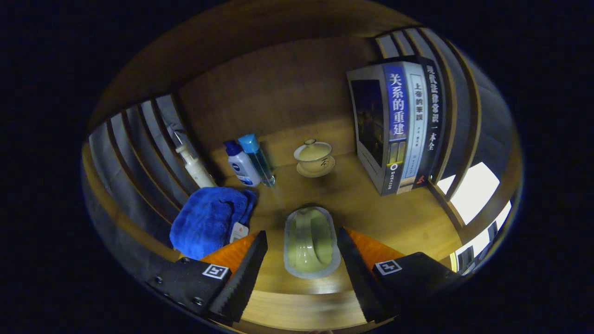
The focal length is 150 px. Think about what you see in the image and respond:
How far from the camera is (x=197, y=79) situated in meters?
0.258

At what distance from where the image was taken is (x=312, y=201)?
0.289 m

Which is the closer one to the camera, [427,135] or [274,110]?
[427,135]

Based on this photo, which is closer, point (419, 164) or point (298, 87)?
point (419, 164)

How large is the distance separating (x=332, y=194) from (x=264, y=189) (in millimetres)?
163

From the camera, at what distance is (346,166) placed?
0.360m

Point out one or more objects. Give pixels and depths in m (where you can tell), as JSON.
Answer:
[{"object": "slim clear blue bottle", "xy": [258, 159]}, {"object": "white pump bottle", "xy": [196, 165], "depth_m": 0.315}, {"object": "crumpled blue towel", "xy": [206, 220], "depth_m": 0.200}, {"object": "wooden countertop", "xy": [394, 213], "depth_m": 0.211}, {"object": "saucer", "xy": [315, 175], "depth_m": 0.343}]

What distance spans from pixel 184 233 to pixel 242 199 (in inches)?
5.92

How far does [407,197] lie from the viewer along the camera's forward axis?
22.7 cm

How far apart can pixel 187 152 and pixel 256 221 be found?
255mm

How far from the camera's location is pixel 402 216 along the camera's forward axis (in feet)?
0.655

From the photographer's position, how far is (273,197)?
12.90 inches

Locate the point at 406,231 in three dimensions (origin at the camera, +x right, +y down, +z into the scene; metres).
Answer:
(0.161, 0.102, 0.175)

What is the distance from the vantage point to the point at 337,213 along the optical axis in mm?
249

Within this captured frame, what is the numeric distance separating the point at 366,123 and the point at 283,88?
211 millimetres

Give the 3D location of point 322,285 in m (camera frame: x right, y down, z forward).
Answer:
(0.027, 0.169, 0.144)

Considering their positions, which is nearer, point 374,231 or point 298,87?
point 374,231

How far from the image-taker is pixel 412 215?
0.633ft
